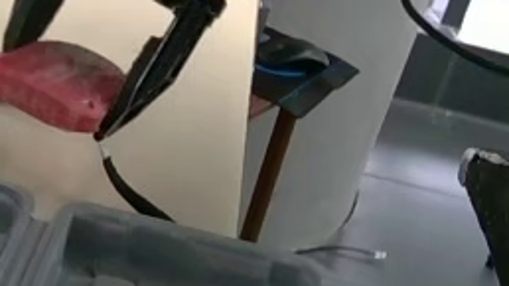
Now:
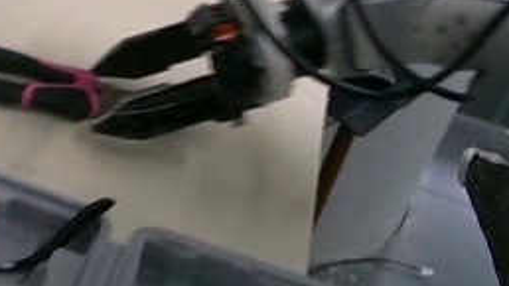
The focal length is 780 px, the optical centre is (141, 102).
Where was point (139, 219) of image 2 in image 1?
[62, 195]
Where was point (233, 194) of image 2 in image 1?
[163, 165]
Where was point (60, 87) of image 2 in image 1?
out of view
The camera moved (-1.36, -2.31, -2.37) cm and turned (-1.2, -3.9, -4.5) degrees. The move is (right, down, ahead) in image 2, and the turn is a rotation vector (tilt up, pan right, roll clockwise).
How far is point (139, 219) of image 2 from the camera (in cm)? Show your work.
Same point in image 1: (62, 195)
Lens distortion: small
Corrected for the turn = (62, 195) rotated by (1.2, 3.9, 4.5) degrees = (109, 174)
Shift in y = 174 - 219 = -45 px
Pixels from centre = 174 - 102 = 72 px
Depth = (focal length * move down - pixels from centre * move ahead) / shift = (780 * (-2.31) - 72 * (-2.37)) / (-45) = (-1801.8 - (-170.64)) / (-45) = -1631.16 / (-45) = 36.2 cm
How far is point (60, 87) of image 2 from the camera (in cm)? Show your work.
Same point in image 1: out of view, so can't triangulate
Estimated depth: about 43.8 cm
